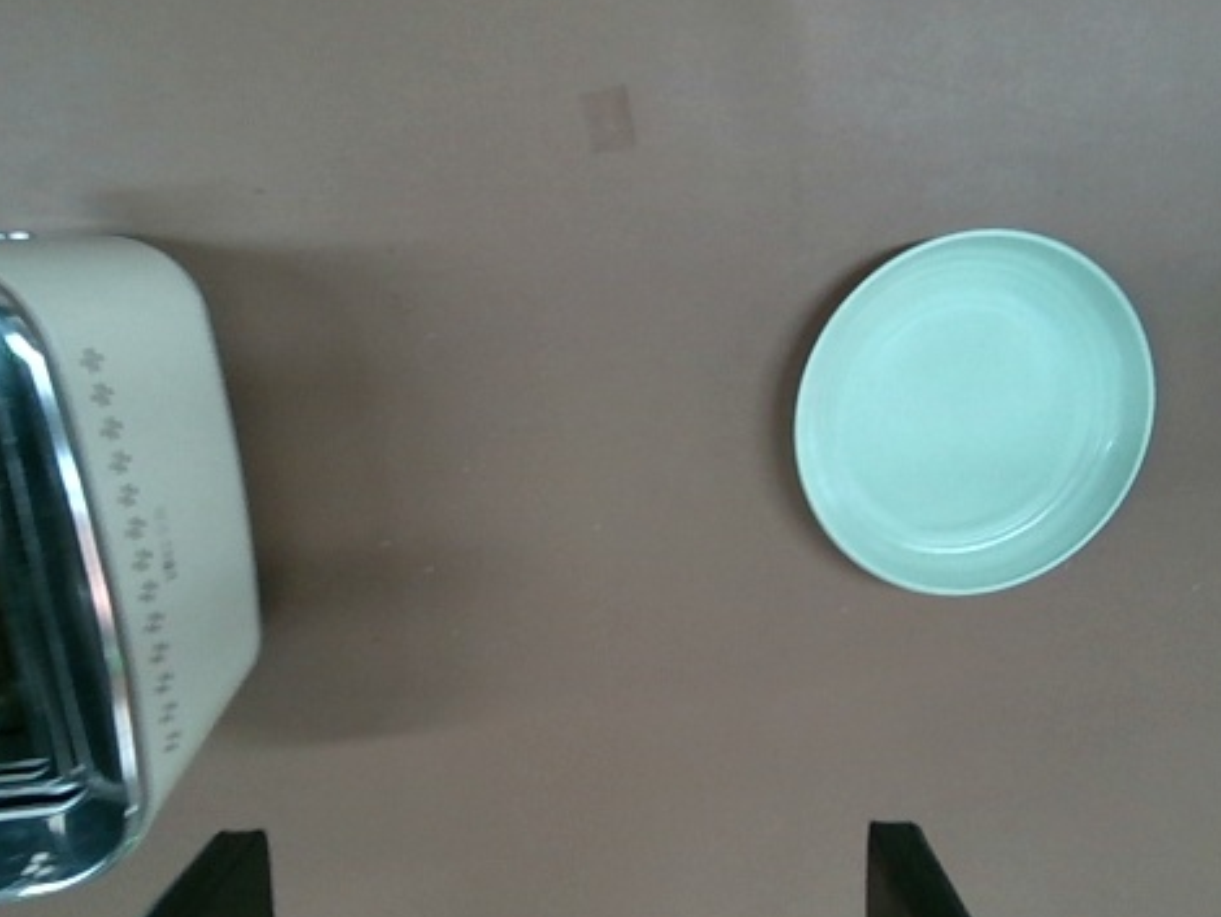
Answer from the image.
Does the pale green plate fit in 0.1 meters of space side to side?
no
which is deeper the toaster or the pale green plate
the pale green plate
